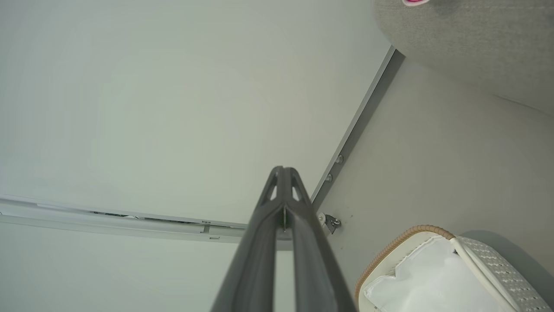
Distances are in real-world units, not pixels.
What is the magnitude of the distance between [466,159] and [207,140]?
691mm

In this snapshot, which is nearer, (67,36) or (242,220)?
(67,36)

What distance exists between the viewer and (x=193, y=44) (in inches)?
21.79

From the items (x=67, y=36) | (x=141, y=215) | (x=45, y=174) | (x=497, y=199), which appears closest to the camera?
(x=497, y=199)

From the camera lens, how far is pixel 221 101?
25.43 inches

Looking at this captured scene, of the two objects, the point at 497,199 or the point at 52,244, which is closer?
the point at 497,199

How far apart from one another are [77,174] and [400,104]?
1076mm

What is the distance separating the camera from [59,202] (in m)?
0.74

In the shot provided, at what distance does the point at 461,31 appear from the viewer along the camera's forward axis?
0.19 m

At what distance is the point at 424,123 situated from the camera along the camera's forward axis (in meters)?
0.55

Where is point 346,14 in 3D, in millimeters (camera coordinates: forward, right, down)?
(555, 185, -376)

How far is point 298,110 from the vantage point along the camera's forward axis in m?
0.69

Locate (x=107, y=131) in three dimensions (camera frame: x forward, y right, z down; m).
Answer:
(0.635, -0.519, -0.072)

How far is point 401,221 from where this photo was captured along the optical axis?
56.0 centimetres

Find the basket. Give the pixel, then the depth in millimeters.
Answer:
(403, 238), 385 millimeters

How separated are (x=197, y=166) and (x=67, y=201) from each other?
0.50 metres

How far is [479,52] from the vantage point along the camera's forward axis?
0.19m

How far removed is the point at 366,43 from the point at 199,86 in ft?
1.63
